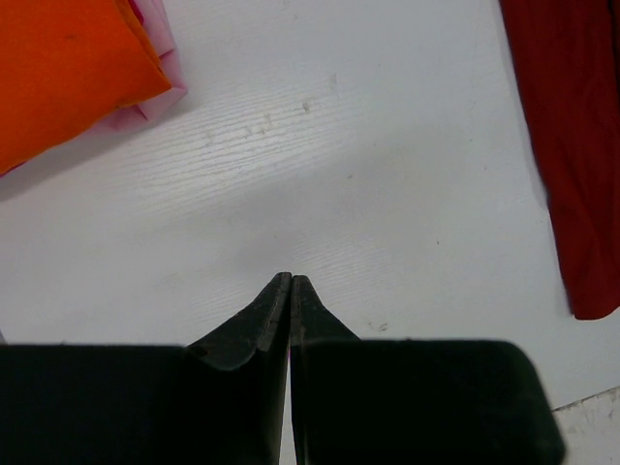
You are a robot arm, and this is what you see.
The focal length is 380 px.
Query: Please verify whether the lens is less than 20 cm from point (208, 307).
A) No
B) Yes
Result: A
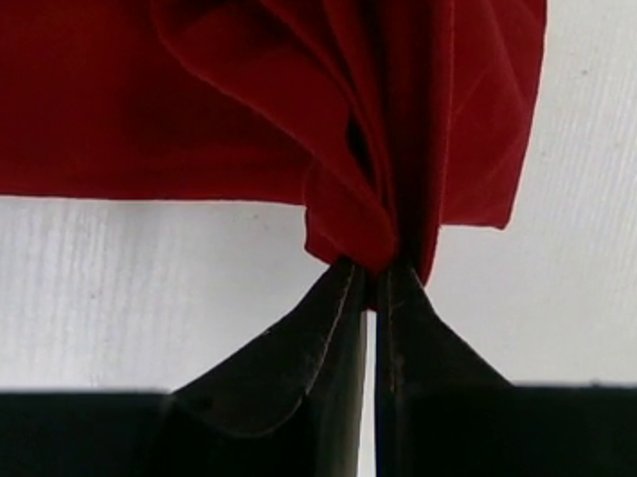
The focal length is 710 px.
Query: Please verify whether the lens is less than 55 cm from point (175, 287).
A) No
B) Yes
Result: B
